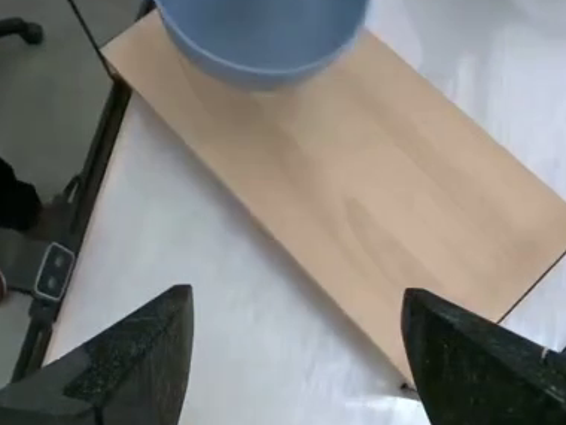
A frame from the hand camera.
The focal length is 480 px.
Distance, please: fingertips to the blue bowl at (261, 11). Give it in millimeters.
Measured from the fingertips, the blue bowl at (261, 11) is 338mm away.
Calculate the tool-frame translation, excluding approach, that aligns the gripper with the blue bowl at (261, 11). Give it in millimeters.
The sideways and vertical offset from the gripper's axis to the blue bowl at (261, 11) is 7mm to the left and 83mm up.
